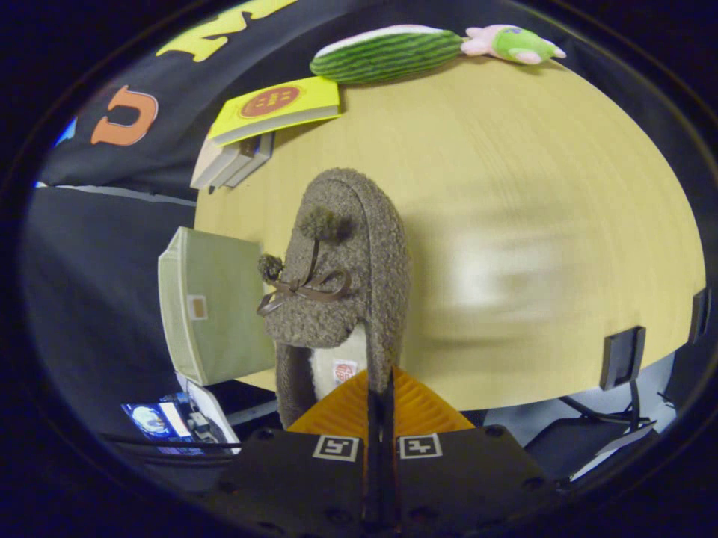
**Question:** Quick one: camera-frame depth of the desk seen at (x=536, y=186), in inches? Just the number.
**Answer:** 8.2

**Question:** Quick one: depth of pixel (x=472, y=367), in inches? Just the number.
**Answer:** 9.1

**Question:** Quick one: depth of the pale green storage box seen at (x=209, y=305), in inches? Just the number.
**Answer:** 12.9

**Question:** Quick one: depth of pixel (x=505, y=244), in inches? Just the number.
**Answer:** 8.9

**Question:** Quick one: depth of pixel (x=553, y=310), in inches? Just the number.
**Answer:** 7.5

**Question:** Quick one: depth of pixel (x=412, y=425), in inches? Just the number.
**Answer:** 3.0

